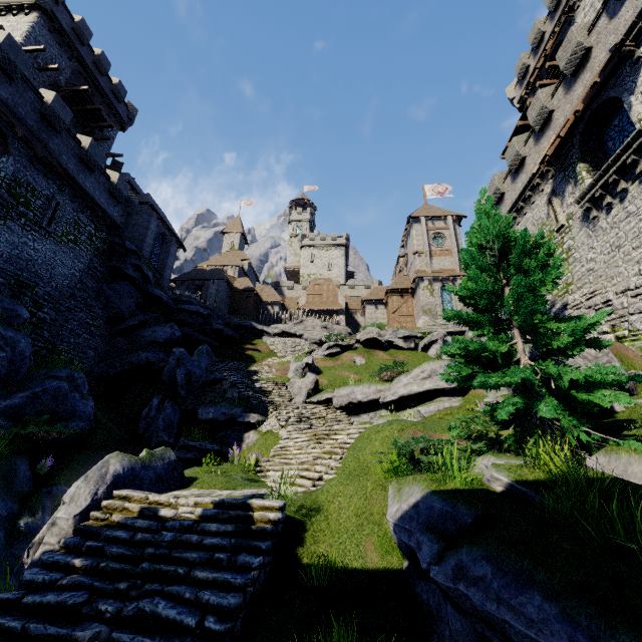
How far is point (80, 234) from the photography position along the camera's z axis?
22.3 meters

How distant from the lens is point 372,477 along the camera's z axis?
8258 mm

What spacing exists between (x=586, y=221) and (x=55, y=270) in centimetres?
3054

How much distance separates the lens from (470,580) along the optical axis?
3598 mm

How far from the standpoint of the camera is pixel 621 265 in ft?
46.6

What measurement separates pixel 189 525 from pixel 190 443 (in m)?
9.97

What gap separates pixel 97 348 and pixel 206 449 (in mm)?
13250

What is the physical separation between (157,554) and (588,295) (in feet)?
64.0

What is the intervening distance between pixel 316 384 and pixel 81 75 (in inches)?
1405

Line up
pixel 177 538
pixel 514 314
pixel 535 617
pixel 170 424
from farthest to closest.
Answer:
pixel 170 424 → pixel 514 314 → pixel 177 538 → pixel 535 617

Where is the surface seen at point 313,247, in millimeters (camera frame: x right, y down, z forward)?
(-1701, -16667, 72562)

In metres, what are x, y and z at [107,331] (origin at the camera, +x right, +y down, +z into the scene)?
(-15.82, 0.78, 23.83)

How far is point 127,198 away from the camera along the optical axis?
26.6 metres

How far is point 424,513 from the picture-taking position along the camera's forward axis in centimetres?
506

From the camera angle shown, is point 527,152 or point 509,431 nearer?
point 509,431

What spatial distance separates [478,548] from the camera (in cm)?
375

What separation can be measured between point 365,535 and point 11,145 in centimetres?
2523

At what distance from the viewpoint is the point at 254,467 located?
459 inches

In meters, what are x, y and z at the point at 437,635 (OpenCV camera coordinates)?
(1.76, 4.73, 4.83)

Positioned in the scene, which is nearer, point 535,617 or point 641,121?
point 535,617

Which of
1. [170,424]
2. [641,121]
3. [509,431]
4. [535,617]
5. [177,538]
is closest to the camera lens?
[535,617]

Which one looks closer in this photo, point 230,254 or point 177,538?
point 177,538

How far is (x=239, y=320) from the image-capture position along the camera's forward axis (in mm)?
33969
